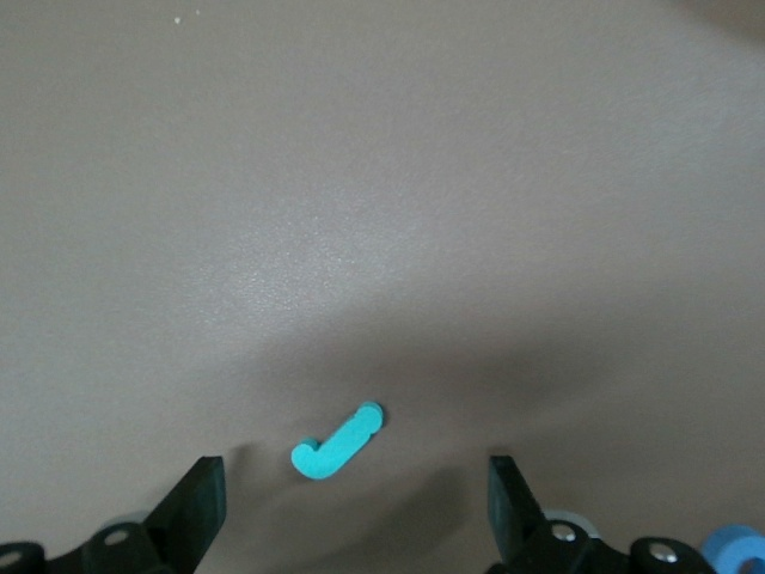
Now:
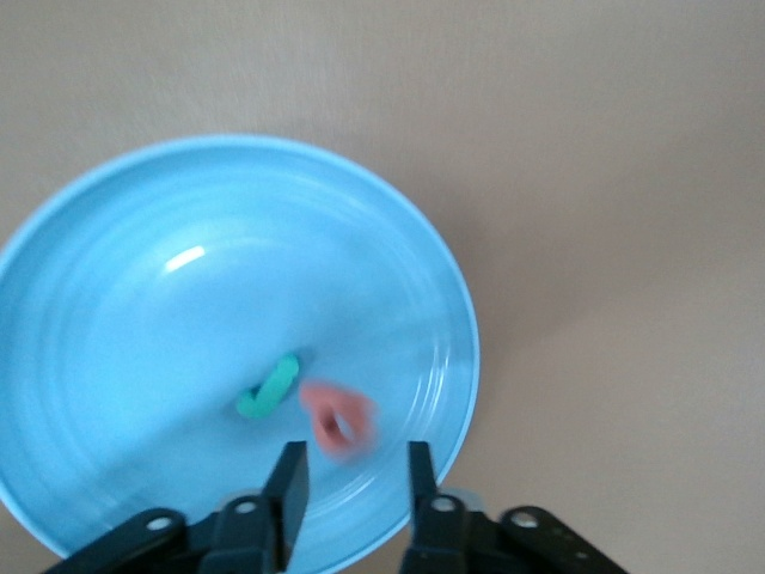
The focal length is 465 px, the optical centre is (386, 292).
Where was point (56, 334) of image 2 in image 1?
out of view
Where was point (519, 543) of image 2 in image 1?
on the gripper
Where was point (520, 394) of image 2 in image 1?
out of view
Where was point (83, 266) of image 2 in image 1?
out of view
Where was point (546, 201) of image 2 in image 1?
out of view
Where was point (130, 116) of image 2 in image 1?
out of view
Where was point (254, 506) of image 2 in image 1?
on the gripper
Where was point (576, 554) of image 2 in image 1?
on the gripper
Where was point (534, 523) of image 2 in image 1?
on the gripper
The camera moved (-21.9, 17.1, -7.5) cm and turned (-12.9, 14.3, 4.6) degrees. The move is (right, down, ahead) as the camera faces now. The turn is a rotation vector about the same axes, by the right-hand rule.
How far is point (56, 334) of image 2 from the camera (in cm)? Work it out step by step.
In image 1: out of view, so can't triangulate
Estimated depth: about 18.3 cm
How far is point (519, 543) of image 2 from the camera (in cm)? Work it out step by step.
In image 1: it moves with the camera, so can't triangulate
Estimated depth: about 10.1 cm
